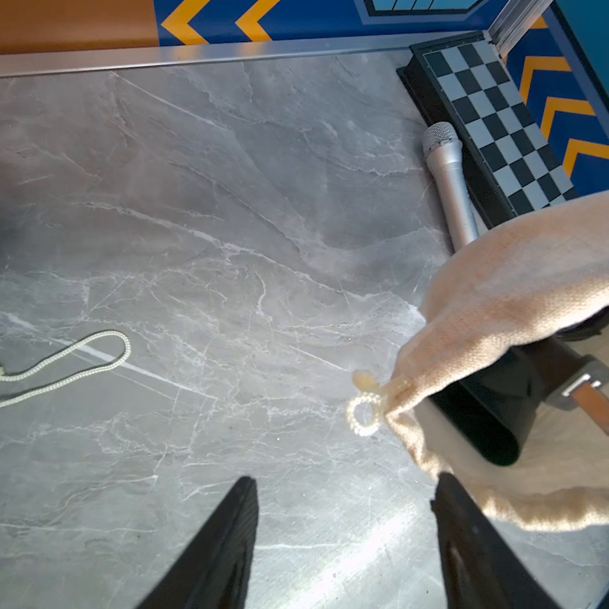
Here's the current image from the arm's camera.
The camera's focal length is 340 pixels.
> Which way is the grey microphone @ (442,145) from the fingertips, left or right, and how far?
Right: 11.7 centimetres
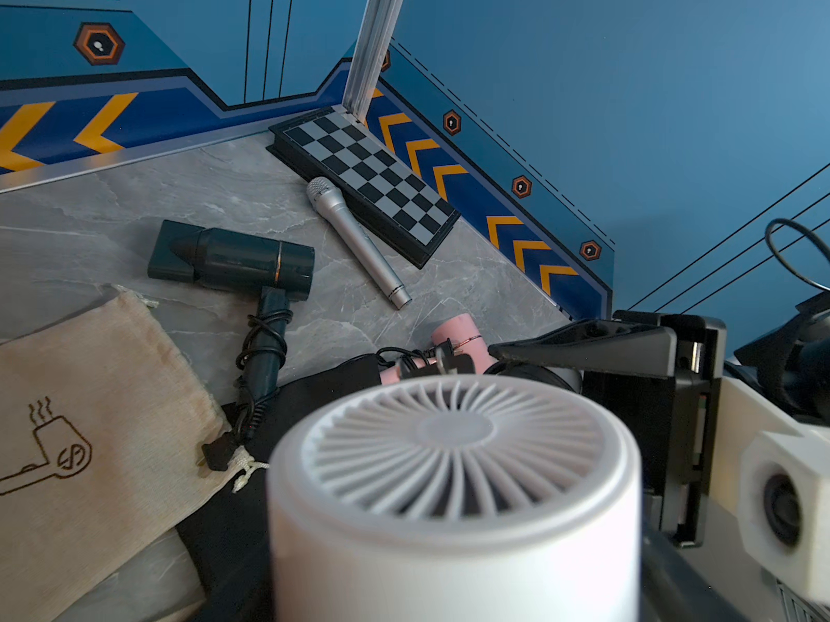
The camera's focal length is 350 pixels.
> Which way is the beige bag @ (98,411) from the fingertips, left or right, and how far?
Left: 32.2 centimetres
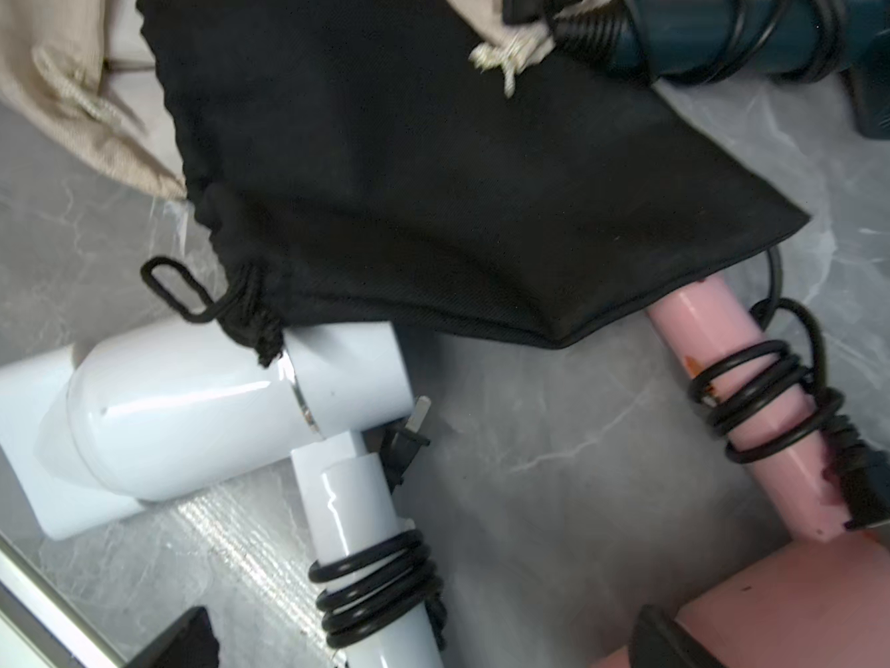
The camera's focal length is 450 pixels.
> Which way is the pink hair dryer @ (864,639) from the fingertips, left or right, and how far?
Right: 14.9 centimetres
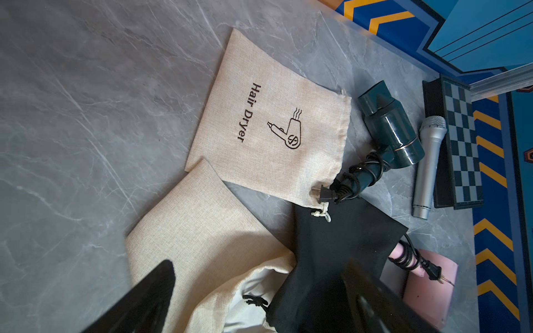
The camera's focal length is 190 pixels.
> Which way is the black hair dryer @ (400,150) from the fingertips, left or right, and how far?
Right: 26.7 centimetres
